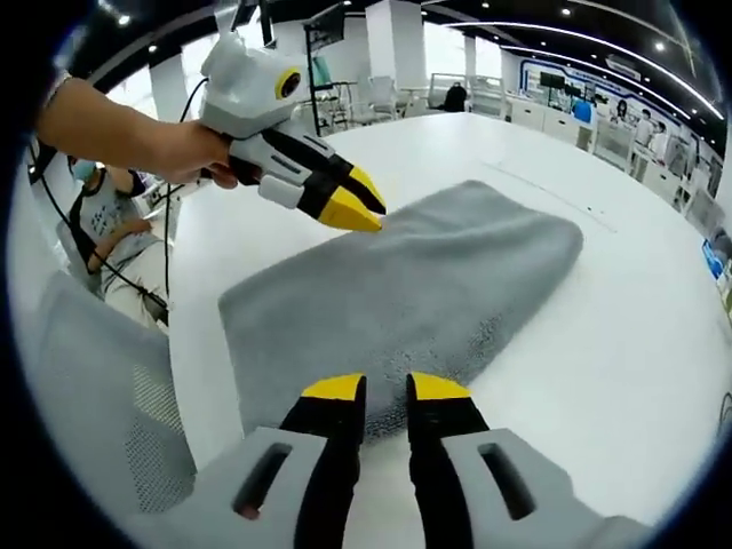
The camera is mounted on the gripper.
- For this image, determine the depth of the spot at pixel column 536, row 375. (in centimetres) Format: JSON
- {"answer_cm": 13.7}
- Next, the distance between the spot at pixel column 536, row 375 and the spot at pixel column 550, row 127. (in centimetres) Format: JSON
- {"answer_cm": 276.4}
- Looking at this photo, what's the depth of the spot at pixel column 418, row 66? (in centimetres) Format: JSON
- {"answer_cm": 310.5}
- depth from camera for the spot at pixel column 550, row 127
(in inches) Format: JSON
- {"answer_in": 67.6}
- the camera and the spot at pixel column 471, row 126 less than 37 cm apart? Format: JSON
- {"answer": false}
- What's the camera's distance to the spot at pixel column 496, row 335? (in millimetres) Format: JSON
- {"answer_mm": 155}
